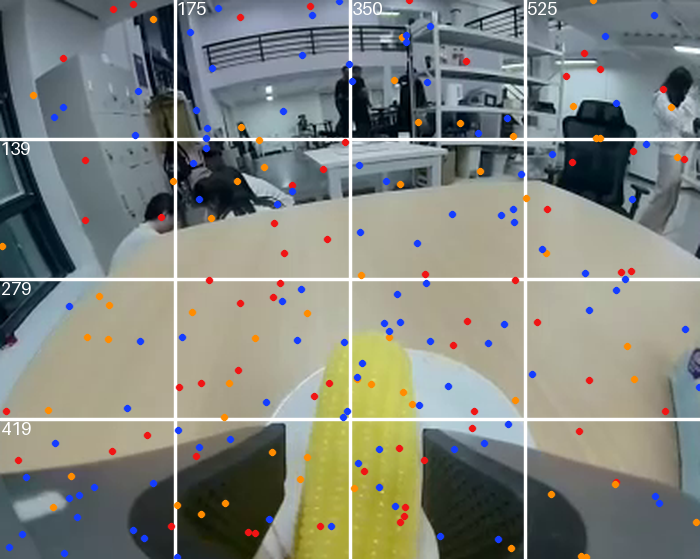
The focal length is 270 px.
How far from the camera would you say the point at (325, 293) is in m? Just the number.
0.279

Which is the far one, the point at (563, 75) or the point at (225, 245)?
point at (563, 75)

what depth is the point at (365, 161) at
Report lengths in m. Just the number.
1.100

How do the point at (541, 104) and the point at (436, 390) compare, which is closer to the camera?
point at (436, 390)

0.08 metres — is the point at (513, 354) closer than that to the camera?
Nope

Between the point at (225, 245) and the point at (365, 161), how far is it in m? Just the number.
0.846

